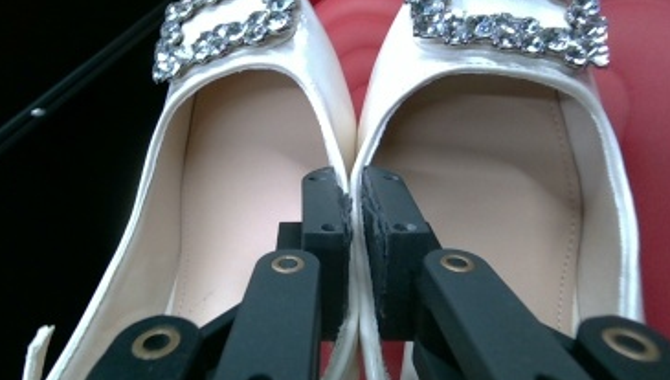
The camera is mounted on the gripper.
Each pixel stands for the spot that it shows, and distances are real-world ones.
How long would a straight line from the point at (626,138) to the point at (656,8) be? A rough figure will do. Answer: Best guess: 5 centimeters.
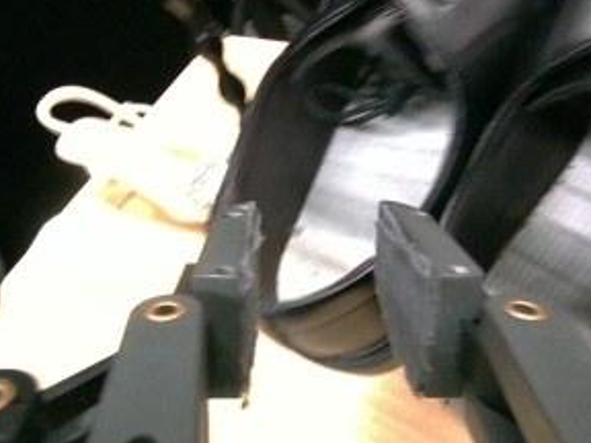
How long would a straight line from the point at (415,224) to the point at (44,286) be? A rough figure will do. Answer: Best guess: 44 centimeters.
